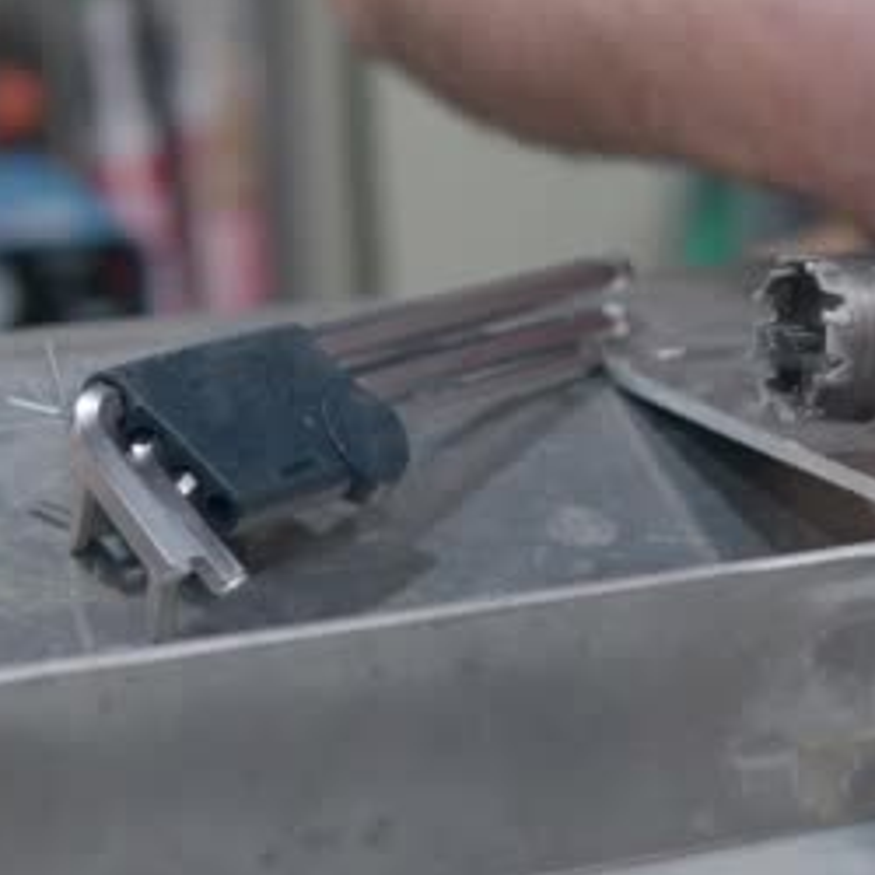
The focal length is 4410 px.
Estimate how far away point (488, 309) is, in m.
0.986
